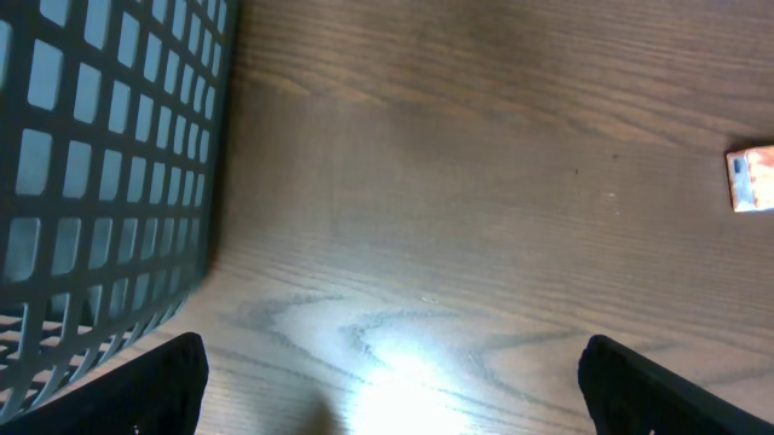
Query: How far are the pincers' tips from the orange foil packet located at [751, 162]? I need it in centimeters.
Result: It measures 39.9 cm.
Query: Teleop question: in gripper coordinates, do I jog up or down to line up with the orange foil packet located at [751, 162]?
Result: Go down.
